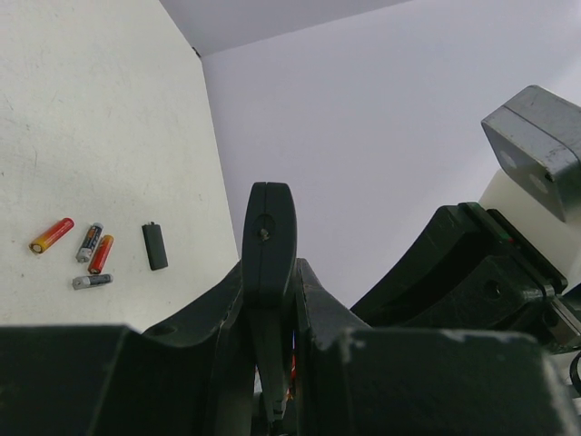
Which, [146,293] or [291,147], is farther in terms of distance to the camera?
[291,147]

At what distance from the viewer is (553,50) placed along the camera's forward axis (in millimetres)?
799

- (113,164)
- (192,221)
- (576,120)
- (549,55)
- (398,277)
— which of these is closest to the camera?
(576,120)

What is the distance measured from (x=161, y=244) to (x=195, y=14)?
0.569 meters

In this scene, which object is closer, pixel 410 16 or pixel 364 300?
pixel 364 300

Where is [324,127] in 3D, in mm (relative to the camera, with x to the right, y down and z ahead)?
(87, -228, 863)

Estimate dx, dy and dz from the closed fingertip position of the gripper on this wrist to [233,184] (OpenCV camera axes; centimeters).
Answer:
(-13.0, -10.9, 73.4)

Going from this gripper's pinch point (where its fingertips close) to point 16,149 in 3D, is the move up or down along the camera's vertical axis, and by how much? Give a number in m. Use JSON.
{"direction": "up", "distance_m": 0.073}

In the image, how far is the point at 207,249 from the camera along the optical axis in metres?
0.642

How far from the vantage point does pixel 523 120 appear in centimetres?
13.2

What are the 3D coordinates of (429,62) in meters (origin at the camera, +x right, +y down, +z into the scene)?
(0.334, -0.378, 0.838)

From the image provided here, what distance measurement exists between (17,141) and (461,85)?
0.861 metres

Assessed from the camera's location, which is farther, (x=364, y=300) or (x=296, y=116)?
(x=296, y=116)

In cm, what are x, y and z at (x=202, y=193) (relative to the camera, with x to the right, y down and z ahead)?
(-16.3, -5.3, 67.9)

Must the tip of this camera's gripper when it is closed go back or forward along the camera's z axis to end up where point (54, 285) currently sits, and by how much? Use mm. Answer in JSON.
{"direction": "forward", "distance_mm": 129}

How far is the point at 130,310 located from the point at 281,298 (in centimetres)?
33.9

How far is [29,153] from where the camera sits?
28.2 centimetres

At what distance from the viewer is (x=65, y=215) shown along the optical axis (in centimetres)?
30.6

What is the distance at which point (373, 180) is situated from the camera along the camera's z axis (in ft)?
2.741

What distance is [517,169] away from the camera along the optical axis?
0.480 ft

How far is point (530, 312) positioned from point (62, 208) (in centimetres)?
33.8

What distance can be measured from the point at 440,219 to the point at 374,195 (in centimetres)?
67.3

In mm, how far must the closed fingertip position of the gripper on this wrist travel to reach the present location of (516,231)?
112

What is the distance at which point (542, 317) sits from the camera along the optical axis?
0.145 m

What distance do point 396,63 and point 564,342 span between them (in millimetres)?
845

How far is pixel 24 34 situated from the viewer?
0.998ft

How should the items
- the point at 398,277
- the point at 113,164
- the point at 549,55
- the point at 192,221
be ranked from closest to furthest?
the point at 398,277, the point at 113,164, the point at 192,221, the point at 549,55
